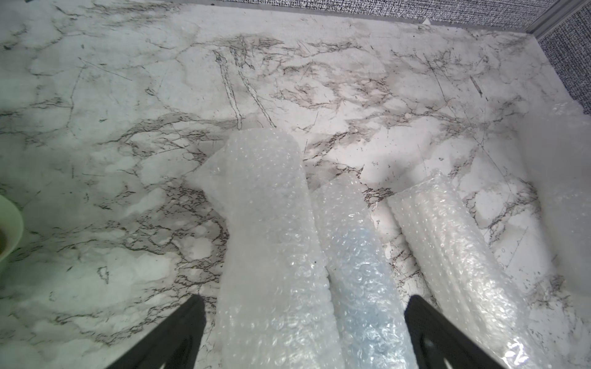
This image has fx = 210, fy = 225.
How far is the bubble wrap @ (376,345) beyond where the jaws currently end, along the gripper axis, in mm?
35 millimeters
How far must I translate sideways so my jaws align with the bubble wrap @ (376,345), in mm?
right: 61 millimeters
in gripper-cam coordinates, is the bubble wrap @ (376,345) an up move or a down move?
down
